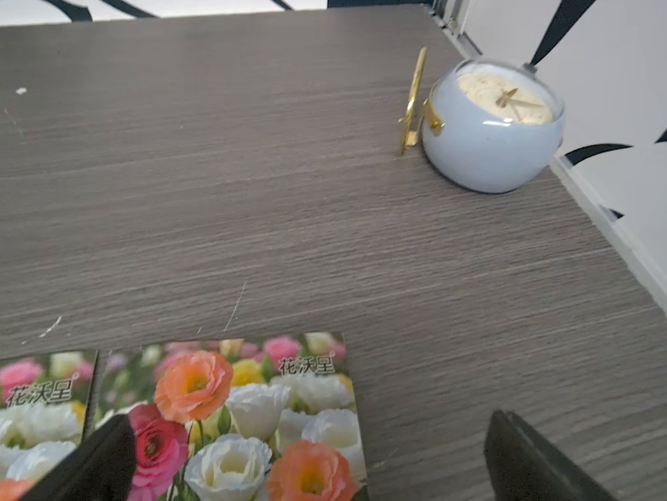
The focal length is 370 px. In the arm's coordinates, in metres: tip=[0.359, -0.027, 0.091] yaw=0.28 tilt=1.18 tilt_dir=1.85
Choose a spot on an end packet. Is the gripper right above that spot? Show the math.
End packet: at (245, 400)
Spot straight below the gripper: (320, 479)
Gap right in the image ≈ -0.034 m
Gap up in the image ≈ 0.029 m
Image right, in the arm's axes = (cos(yaw), sin(yaw)) = (cos(0.28), sin(0.28)) = (0.961, 0.276)
Image up, in the arm's axes = (-sin(yaw), cos(yaw)) = (-0.276, 0.961)
Move = gap right * image right + gap up * image up = -0.034 * (0.961, 0.276) + 0.029 * (-0.276, 0.961) = (-0.041, 0.018) m
New position = tip + move = (0.359, -0.027) + (-0.041, 0.018) = (0.318, -0.009) m
Length of the move = sqrt((-0.041)^2 + 0.018^2) = 0.045 m
Lined up (within 0.02 m)? 0.045 >= 0.02, so no
